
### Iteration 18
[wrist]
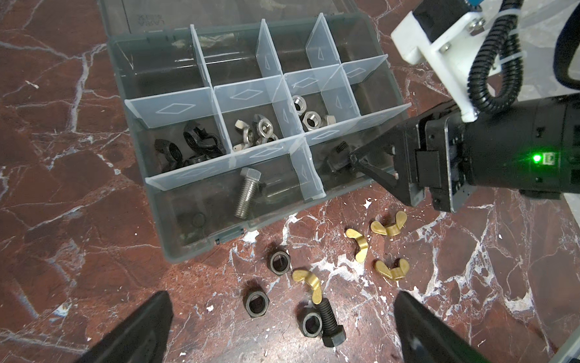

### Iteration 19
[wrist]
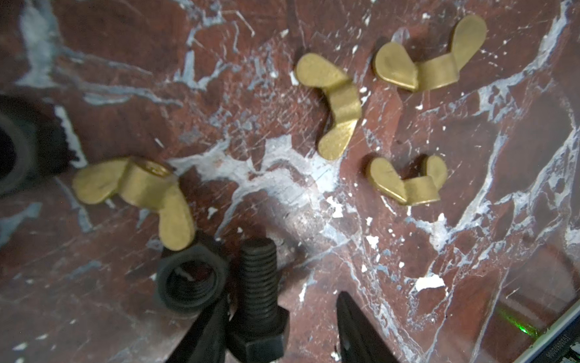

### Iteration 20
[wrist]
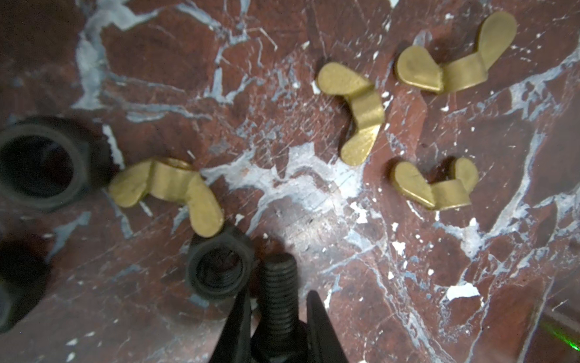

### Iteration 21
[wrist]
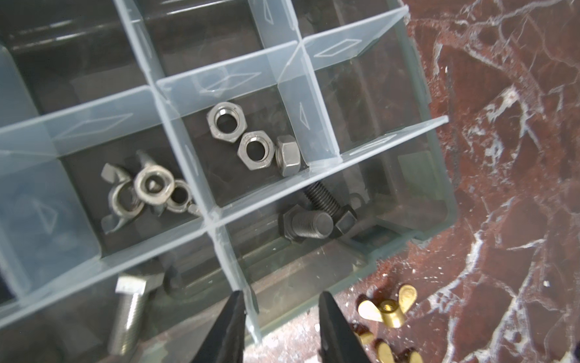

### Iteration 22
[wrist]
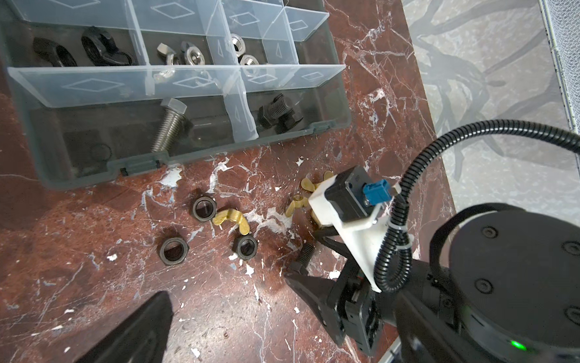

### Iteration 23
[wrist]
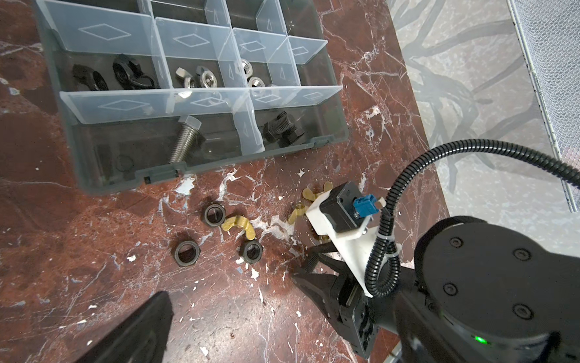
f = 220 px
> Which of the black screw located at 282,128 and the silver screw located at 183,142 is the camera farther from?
The black screw.
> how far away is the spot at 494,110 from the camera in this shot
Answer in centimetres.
About 48.9 centimeters.
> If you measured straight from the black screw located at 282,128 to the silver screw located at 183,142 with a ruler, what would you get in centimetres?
About 11.8 centimeters.
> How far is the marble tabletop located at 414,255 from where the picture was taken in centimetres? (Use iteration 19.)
About 13.6 centimeters.
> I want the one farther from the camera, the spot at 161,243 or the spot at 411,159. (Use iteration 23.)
The spot at 411,159.
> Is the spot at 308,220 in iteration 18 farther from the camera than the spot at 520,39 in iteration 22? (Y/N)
N.
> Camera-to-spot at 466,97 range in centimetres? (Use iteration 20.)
About 11.3 centimeters.
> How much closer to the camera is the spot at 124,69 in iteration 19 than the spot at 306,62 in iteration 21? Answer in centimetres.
4.3 centimeters.
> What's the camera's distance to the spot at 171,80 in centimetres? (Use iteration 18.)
About 24.7 centimeters.
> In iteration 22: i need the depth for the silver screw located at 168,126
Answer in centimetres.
About 20.1 centimeters.
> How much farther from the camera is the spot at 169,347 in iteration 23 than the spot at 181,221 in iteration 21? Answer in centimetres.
6.1 centimeters.
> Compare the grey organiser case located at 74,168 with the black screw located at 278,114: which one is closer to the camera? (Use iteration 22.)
The grey organiser case.
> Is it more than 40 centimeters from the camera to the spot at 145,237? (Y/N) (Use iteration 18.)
N.
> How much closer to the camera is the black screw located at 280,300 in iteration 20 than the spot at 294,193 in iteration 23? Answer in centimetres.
22.5 centimeters.
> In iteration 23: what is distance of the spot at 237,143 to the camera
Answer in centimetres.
About 27.3 centimeters.
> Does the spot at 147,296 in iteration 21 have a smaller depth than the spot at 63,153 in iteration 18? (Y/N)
Y.
